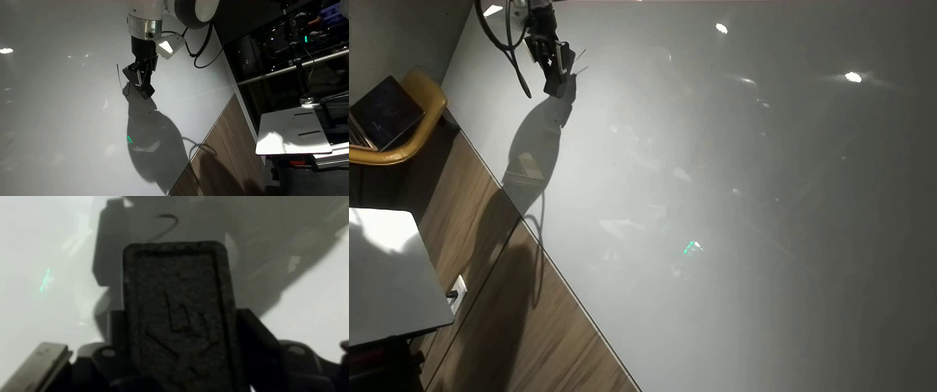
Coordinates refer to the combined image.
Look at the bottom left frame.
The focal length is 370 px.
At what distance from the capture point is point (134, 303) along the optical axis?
0.507ft

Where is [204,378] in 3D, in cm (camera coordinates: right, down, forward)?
(1.1, 3.3, 14.7)

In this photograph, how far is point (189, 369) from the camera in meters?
0.15

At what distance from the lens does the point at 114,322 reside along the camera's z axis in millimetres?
145

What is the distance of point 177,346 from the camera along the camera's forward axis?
151 millimetres

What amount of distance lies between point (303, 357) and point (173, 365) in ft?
0.15

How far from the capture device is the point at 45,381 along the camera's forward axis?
0.10 meters

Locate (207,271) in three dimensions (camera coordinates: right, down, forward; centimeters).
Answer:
(1.5, -1.0, 17.3)

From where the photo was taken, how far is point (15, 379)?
0.10m

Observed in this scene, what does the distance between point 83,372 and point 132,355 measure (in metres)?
0.03

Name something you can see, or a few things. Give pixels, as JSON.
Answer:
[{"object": "hook", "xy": [174, 220]}, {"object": "duster", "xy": [178, 280]}]

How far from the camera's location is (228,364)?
153 mm

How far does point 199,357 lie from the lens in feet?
0.49

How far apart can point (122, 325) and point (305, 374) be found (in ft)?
0.22
